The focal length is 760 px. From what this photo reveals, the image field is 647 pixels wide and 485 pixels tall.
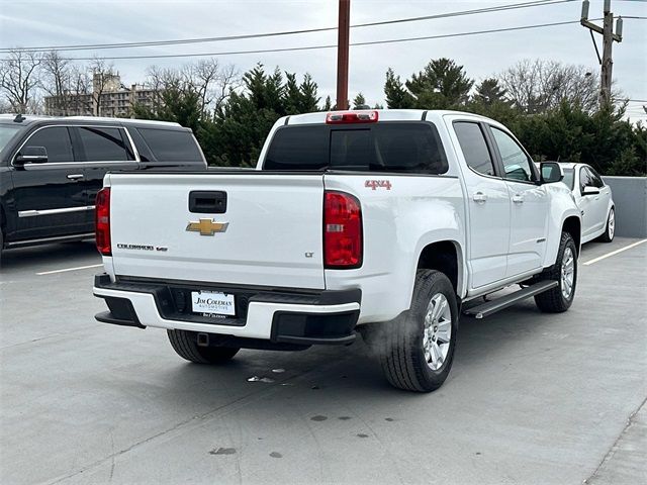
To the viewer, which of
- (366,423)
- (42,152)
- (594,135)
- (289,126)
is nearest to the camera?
(366,423)

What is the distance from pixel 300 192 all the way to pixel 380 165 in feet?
5.74

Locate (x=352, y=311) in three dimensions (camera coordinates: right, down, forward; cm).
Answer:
(17, 41, 443)

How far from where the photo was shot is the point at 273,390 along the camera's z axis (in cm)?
540

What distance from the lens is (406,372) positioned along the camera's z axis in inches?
199

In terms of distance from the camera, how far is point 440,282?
5.27 metres

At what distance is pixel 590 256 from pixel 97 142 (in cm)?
841

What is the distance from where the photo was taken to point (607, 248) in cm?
1434

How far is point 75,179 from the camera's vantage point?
11.0m

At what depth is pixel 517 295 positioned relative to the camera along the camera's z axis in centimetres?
663

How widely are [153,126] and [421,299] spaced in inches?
340

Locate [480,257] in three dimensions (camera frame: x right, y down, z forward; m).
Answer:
(1.25, 0.12, 5.99)

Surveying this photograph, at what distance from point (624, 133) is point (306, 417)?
1702cm

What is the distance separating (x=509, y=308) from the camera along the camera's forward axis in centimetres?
838

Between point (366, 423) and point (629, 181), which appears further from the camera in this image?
point (629, 181)

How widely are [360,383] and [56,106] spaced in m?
60.7

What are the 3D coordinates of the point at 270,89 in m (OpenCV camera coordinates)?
(-1.65, -4.75, 23.42)

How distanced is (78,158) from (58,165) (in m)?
0.40

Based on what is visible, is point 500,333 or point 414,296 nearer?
point 414,296

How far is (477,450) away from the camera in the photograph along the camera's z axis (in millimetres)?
4270

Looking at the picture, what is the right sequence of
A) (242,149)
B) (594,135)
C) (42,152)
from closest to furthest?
(42,152) → (594,135) → (242,149)

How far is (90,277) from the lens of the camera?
10102mm

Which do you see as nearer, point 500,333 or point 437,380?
point 437,380
